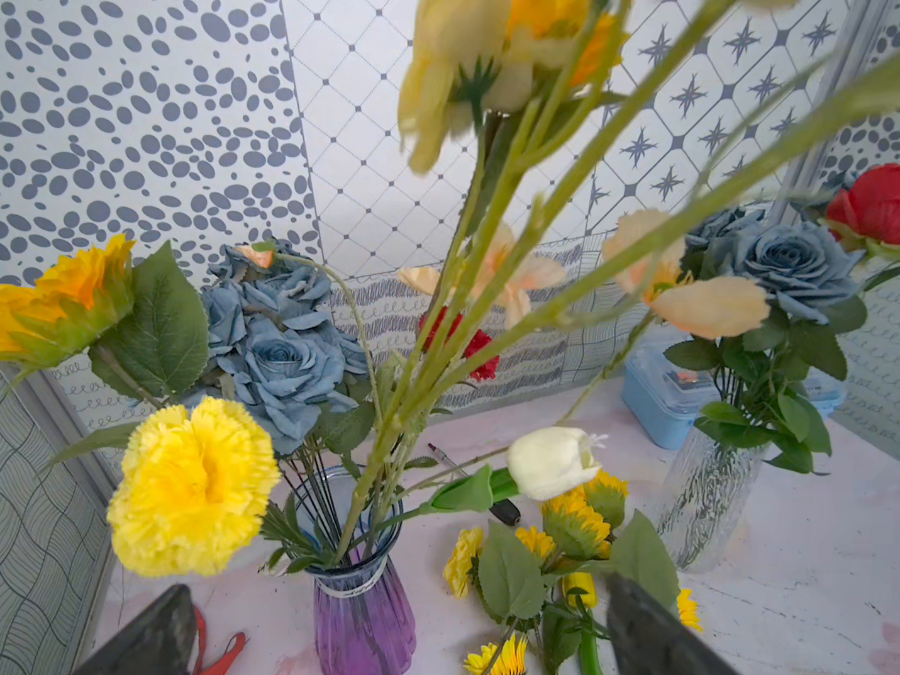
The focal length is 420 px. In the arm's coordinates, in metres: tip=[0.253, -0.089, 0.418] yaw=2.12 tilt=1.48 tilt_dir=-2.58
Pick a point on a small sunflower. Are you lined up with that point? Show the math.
Small sunflower: pixel (508, 672)
Spot straight below the gripper: below the image
Error right in the image ≈ 0.074 m
Error up in the image ≈ 0.146 m
Image right, in the arm's axes = (cos(yaw), sin(yaw)) = (cos(2.12), sin(2.12)) = (-0.522, 0.853)
Image up, in the arm's axes = (-sin(yaw), cos(yaw)) = (-0.853, -0.522)
Move = error right × image right + error up × image up = 0.074 × (-0.522, 0.853) + 0.146 × (-0.853, -0.522) = (-0.163, -0.013) m
Target = tip + move = (0.253, -0.089) + (-0.163, -0.013) = (0.090, -0.102) m
Distance to move = √((-0.163)² + (-0.013)²) = 0.164 m
Lined up (within 0.02 m)? 0.164 ≥ 0.02, so no
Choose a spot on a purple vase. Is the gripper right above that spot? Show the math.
Purple vase: pixel (361, 606)
Spot straight below the gripper: below the image
Error right in the image ≈ -0.054 m
Error up in the image ≈ 0.151 m
Image right, in the arm's axes = (cos(yaw), sin(yaw)) = (cos(2.12), sin(2.12)) = (-0.522, 0.853)
Image up, in the arm's axes = (-sin(yaw), cos(yaw)) = (-0.853, -0.522)
Move = error right × image right + error up × image up = -0.054 × (-0.522, 0.853) + 0.151 × (-0.853, -0.522) = (-0.101, -0.125) m
Target = tip + move = (0.253, -0.089) + (-0.101, -0.125) = (0.152, -0.214) m
Distance to move = √((-0.101)² + (-0.125)²) = 0.161 m
Lined up (within 0.02 m)? 0.161 ≥ 0.02, so no
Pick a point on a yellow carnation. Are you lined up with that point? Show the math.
Yellow carnation: pixel (470, 538)
Spot straight below the gripper: below the image
Error right in the image ≈ 0.054 m
Error up in the image ≈ 0.265 m
Image right, in the arm's axes = (cos(yaw), sin(yaw)) = (cos(2.12), sin(2.12)) = (-0.522, 0.853)
Image up, in the arm's axes = (-sin(yaw), cos(yaw)) = (-0.853, -0.522)
Move = error right × image right + error up × image up = 0.054 × (-0.522, 0.853) + 0.265 × (-0.853, -0.522) = (-0.254, -0.092) m
Target = tip + move = (0.253, -0.089) + (-0.254, -0.092) = (-0.001, -0.181) m
Distance to move = √((-0.254)² + (-0.092)²) = 0.270 m
Lined up (within 0.02 m)? 0.270 ≥ 0.02, so no
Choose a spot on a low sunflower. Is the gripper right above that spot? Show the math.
Low sunflower: pixel (34, 326)
Spot straight below the gripper: below the image
Error right in the image ≈ -0.170 m
Error up in the image ≈ 0.124 m
Image right, in the arm's axes = (cos(yaw), sin(yaw)) = (cos(2.12), sin(2.12)) = (-0.522, 0.853)
Image up, in the arm's axes = (-sin(yaw), cos(yaw)) = (-0.853, -0.522)
Move = error right × image right + error up × image up = -0.170 × (-0.522, 0.853) + 0.124 × (-0.853, -0.522) = (-0.017, -0.210) m
Target = tip + move = (0.253, -0.089) + (-0.017, -0.210) = (0.236, -0.299) m
Distance to move = √((-0.017)² + (-0.210)²) = 0.211 m
Lined up (within 0.02 m)? 0.211 ≥ 0.02, so no
